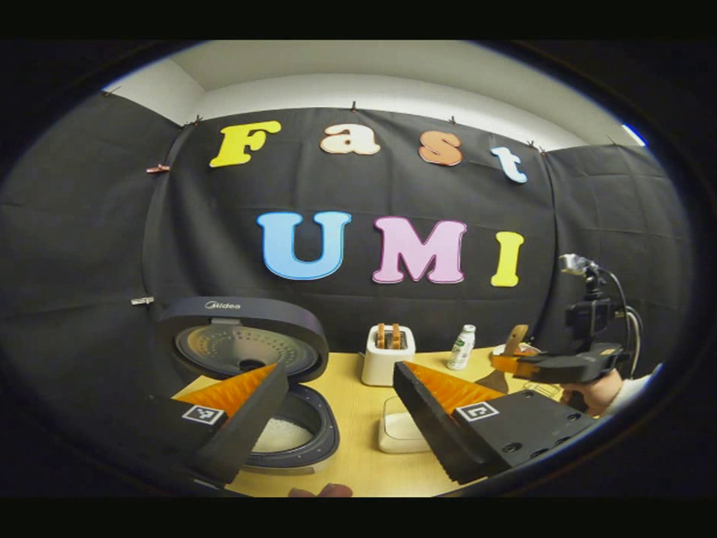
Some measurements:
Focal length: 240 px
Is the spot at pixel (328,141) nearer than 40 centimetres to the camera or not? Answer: No
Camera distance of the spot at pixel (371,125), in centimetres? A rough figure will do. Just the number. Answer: 82
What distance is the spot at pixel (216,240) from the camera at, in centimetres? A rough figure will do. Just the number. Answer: 80
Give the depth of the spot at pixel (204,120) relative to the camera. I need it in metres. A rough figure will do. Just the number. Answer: 0.73
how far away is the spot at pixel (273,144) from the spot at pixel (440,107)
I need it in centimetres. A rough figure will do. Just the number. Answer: 81
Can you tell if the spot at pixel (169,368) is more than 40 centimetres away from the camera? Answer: Yes
